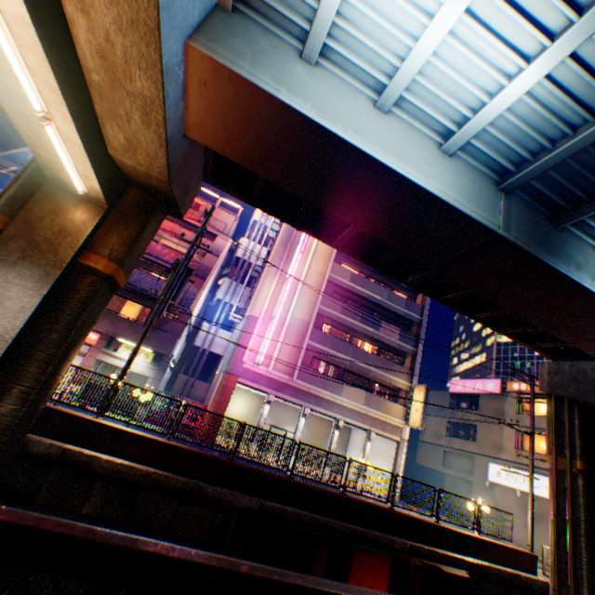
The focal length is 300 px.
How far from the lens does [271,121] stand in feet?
19.3

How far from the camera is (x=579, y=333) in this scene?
29.7 ft

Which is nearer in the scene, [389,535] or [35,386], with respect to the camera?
[35,386]

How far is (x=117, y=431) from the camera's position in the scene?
9.18 m

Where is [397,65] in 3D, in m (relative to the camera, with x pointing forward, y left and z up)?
(5.66, -1.90, 4.41)

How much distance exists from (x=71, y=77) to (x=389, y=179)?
5963mm

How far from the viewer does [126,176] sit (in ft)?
26.9

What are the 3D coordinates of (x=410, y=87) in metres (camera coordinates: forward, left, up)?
(6.04, -2.29, 4.26)

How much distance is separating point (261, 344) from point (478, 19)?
19.2 meters

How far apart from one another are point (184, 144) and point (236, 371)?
16550 millimetres

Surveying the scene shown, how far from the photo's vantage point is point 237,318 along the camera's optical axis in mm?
24656

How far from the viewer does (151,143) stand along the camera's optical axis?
6.27 m

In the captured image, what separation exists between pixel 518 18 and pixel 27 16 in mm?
7044

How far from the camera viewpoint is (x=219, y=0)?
5406mm

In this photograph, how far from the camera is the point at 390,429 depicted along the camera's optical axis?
23969mm

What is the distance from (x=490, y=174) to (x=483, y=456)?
2998cm

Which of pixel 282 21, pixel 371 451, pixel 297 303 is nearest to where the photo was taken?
pixel 282 21

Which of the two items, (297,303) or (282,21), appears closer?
(282,21)

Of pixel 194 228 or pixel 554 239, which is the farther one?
pixel 194 228

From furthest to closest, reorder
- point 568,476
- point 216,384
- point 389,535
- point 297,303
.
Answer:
point 297,303
point 216,384
point 568,476
point 389,535

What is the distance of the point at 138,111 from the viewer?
5590 mm

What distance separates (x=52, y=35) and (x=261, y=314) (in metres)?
18.8

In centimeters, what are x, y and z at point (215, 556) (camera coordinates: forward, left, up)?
(80, 22, -70)
